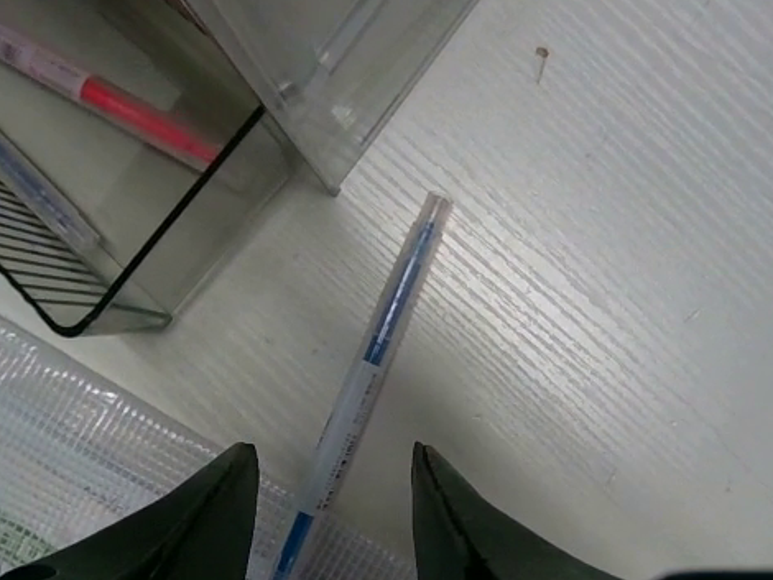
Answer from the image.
Q: Which side of the blue pen located at (x=357, y=395) is the midpoint between the red pen located at (x=153, y=125) and the blue pen located at (x=357, y=395), right or left?
(A) left (B) right
A: (A)
Q: Which of the blue pen located at (x=357, y=395) or the red pen located at (x=153, y=125) sits with a smaller gap to the image's upper border?
(A) the red pen (B) the blue pen
A: (A)
Q: Would shoving the red pen located at (x=153, y=125) leftward bring it closer to the middle of the picture?
(A) no (B) yes
A: (A)
